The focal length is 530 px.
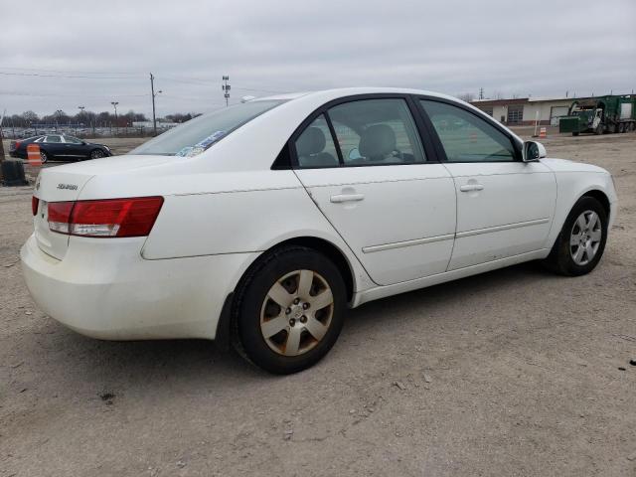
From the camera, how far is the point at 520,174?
155 inches

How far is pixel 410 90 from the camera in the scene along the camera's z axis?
3.65 m

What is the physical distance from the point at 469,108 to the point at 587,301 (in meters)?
1.71

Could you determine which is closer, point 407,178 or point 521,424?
point 521,424

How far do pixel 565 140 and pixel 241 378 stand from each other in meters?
32.4

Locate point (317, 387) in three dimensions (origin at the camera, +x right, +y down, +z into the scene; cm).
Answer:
(0, 79, 282)

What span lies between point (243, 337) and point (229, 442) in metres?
0.54

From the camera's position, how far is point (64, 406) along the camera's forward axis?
8.79 feet

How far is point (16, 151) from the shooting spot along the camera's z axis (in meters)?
21.8

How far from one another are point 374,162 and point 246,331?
130 centimetres

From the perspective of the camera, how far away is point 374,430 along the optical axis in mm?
2426

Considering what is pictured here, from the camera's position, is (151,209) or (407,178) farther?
(407,178)

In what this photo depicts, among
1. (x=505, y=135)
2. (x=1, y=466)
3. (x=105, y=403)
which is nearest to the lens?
(x=1, y=466)

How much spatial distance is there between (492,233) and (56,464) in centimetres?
299

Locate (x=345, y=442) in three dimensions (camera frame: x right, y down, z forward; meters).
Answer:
(0.12, 0.90, 2.34)

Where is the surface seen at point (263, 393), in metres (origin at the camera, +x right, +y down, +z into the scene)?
(-0.28, 0.81, 2.77)

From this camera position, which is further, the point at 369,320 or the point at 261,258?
the point at 369,320

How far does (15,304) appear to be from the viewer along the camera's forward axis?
4.10 m

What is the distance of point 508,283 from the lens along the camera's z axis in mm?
4473

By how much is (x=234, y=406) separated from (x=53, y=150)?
872 inches

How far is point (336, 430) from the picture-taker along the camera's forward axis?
7.99 ft

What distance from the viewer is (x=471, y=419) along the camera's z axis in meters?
2.49

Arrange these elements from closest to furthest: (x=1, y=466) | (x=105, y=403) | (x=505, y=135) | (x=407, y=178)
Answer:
(x=1, y=466) < (x=105, y=403) < (x=407, y=178) < (x=505, y=135)
